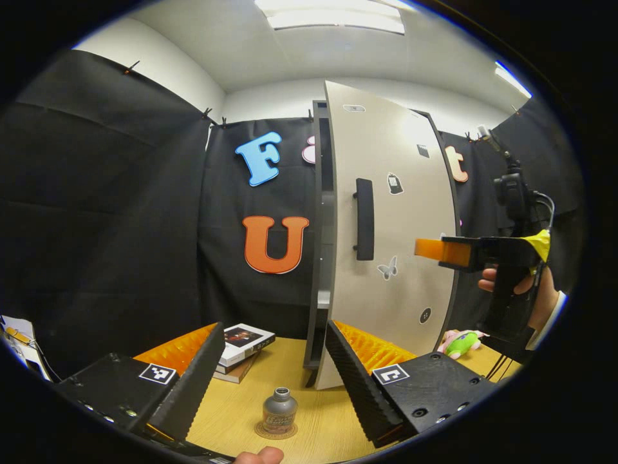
Q: Depth of point 152,311 from the viewer in mm?
A: Roughly 628 mm.
Q: Depth of point 129,113 from the viewer in mm?
A: Roughly 464 mm.
Q: Depth of point 324,155 from the viewer in mm?
A: Roughly 494 mm.
